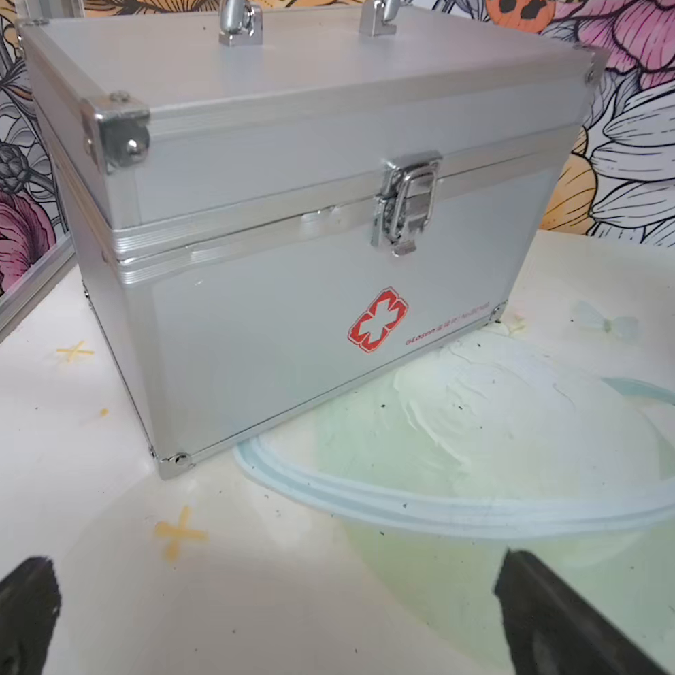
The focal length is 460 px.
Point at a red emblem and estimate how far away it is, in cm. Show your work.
Position in the image: (385, 314)
Opposite edges: (358, 345), (399, 297)
Size in the image = √((399 - 358)² + (345 - 297)²) = 63 px
Physical size ≈ 3.2 cm
Depth = focal length · physical size / size in the image = 460 · 3.2 / 63 = 23.4 cm
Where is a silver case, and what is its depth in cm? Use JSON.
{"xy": [235, 268], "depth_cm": 16.7}
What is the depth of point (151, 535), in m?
0.202
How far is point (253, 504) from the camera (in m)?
0.214
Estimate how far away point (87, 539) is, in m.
0.200
